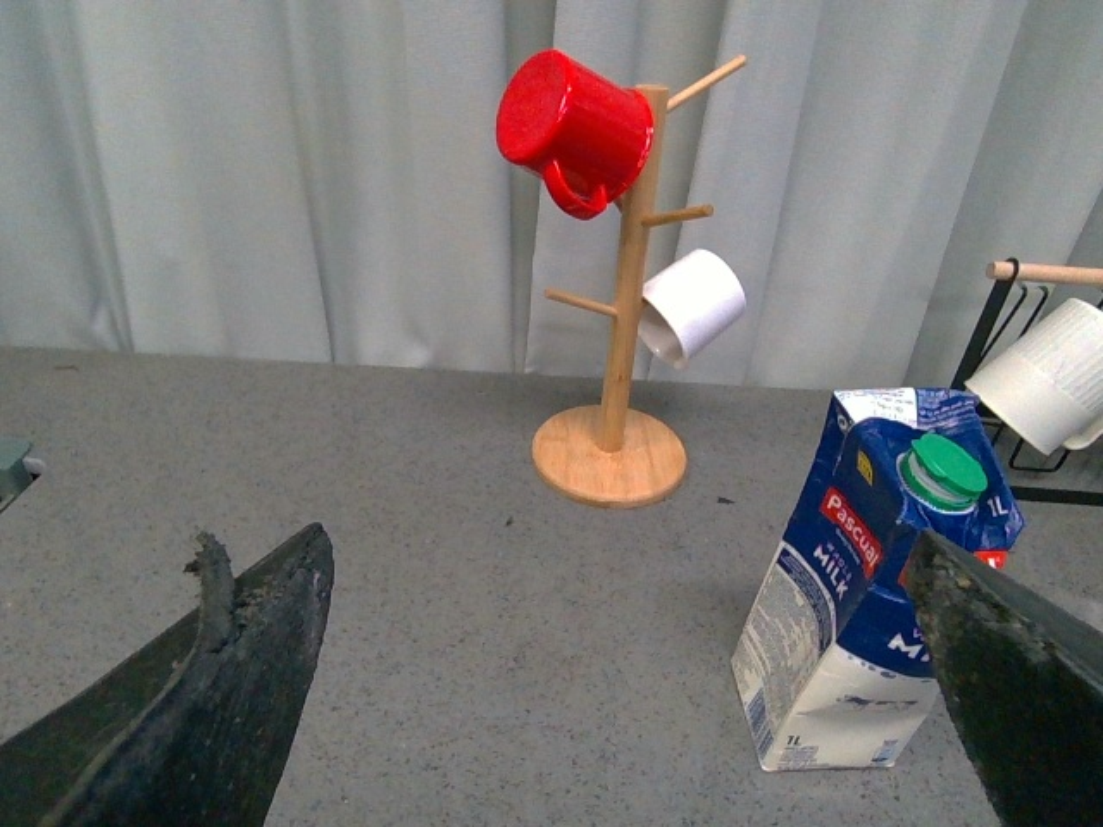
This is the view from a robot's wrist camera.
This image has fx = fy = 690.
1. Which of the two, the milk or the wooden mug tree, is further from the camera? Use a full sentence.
Of the milk and the wooden mug tree, the camera is farther from the wooden mug tree.
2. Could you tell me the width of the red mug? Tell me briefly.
The width of the red mug is 0.065 m.
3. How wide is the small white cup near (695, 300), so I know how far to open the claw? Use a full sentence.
Side to side, the width of the small white cup near (695, 300) is about 0.061 m.
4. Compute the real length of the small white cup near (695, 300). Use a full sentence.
The longest measurement of the small white cup near (695, 300) is around 0.087 m.
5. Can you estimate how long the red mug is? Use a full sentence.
Measured end to end, the red mug is approximately 0.092 m.
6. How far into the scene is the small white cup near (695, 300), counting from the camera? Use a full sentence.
The distance between the lens and the small white cup near (695, 300) is 0.496 m.
